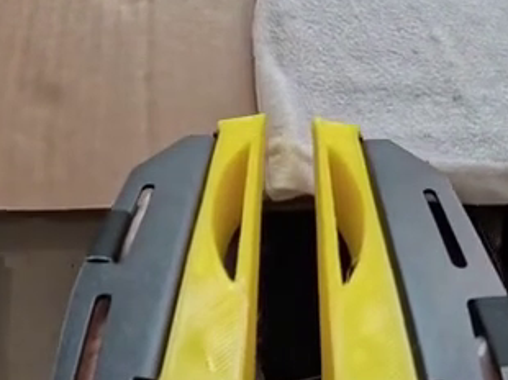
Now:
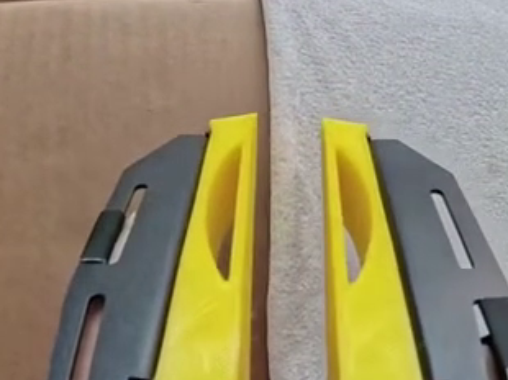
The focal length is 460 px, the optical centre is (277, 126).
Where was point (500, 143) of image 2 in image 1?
out of view
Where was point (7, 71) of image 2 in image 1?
out of view
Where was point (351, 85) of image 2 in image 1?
out of view
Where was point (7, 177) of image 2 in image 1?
out of view
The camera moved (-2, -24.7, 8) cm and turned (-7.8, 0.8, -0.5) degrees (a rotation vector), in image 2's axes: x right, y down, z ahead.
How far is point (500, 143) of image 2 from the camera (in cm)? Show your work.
Same point in image 1: out of view, so can't triangulate
Estimated depth: about 36.6 cm
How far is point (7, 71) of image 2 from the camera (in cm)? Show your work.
Same point in image 1: out of view, so can't triangulate
Estimated depth: about 30.2 cm
